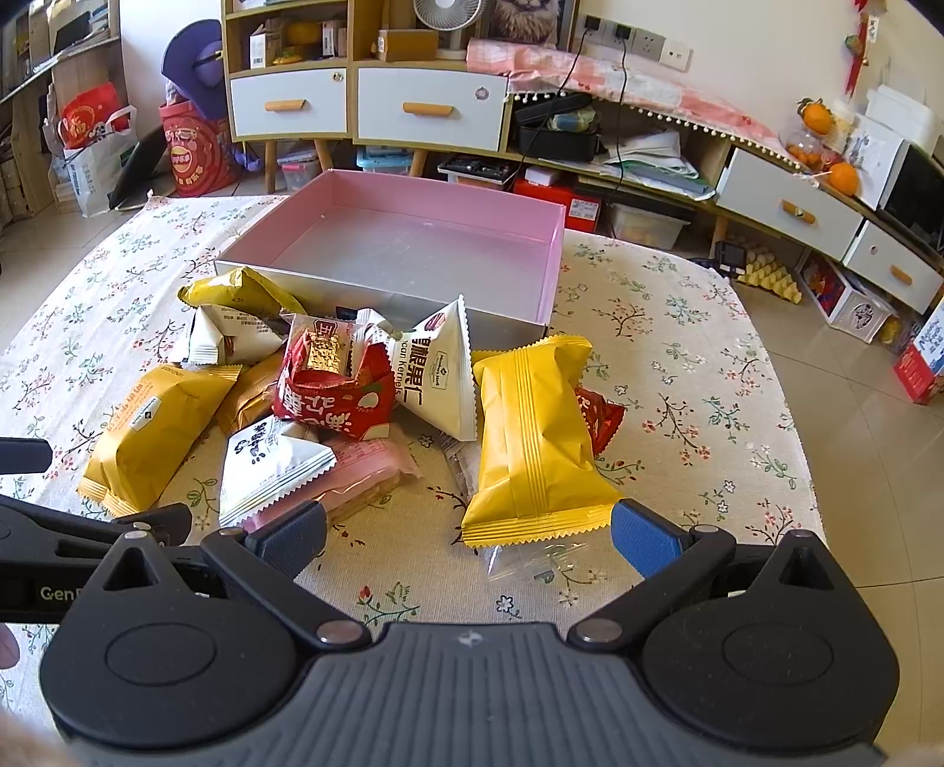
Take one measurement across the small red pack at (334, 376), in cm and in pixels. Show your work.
Real size ≈ 5.7 cm
Edge pixels: (282, 363), (395, 391)
Size in pixels = √((395 - 282)² + (391 - 363)²) = 116 px
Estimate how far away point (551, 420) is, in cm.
18.6
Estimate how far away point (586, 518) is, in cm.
17.6
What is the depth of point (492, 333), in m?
0.271
